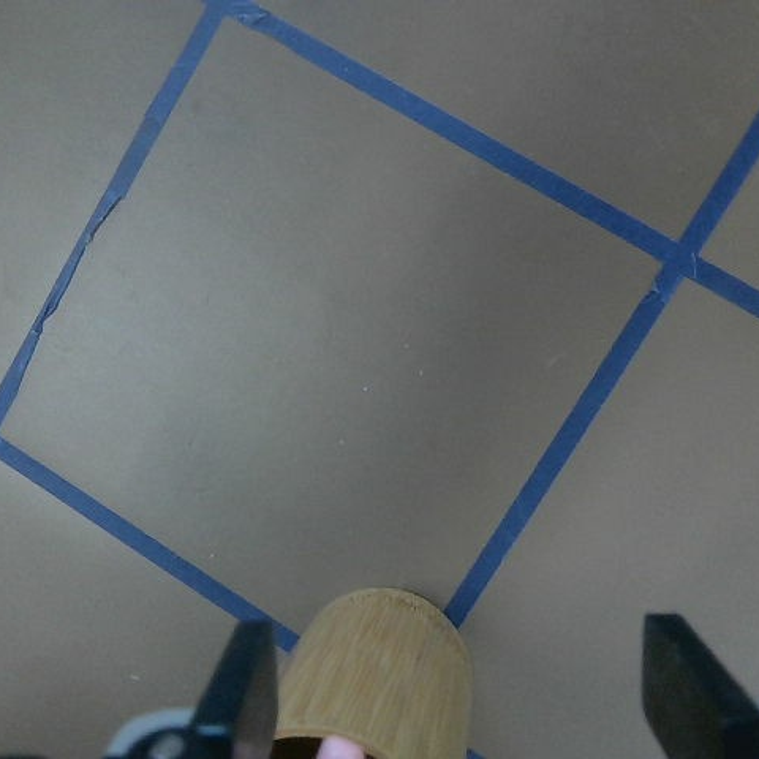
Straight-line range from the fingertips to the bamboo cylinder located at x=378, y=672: 4 in.
